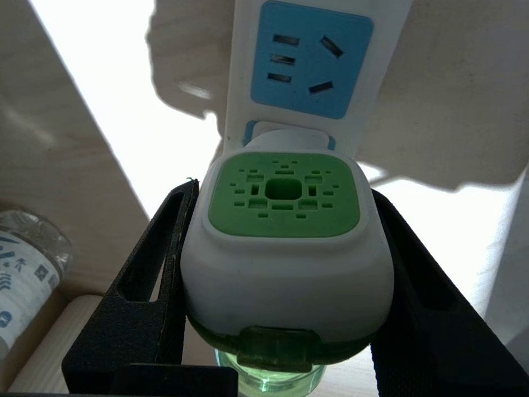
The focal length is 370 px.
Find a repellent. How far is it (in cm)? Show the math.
Position in the image: (285, 234)
Opposite edges: (193, 326), (371, 196)
Span in the image = sqrt((371 - 193)**2 + (326 - 196)**2) = 220 px
True span ~ 5.1 cm
Distance from the camera = focal length * true span / span in the image = 370 * 5.1 / 220 = 8.6 cm
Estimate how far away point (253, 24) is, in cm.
10.4
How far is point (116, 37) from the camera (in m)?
0.159
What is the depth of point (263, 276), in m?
0.076
